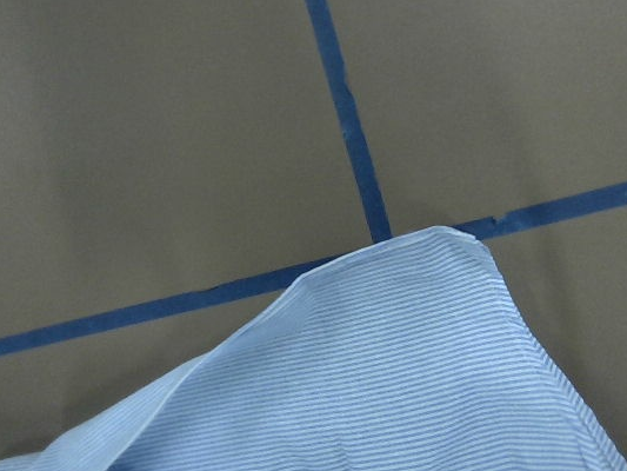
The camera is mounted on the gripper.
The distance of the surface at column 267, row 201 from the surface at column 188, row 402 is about 11 cm.
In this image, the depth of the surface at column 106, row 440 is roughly 27 cm.
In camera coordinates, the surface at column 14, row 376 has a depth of 31 cm.
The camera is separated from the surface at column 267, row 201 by 27 cm.
